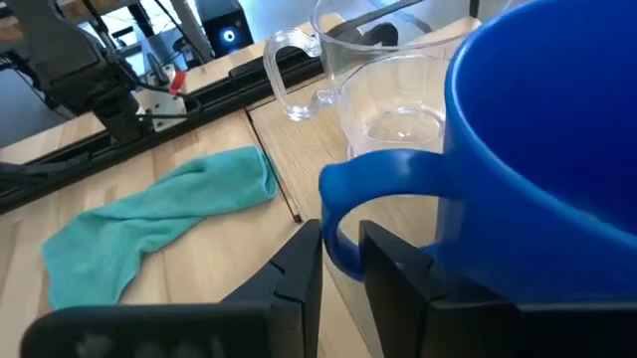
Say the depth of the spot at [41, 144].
Somewhere near 54.5cm.
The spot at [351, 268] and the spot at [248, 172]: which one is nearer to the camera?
The closer one is the spot at [351, 268].
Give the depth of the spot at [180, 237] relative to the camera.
About 36.4cm.
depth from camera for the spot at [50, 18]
Approximately 35.5cm.
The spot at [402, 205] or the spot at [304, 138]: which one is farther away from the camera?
The spot at [304, 138] is farther.
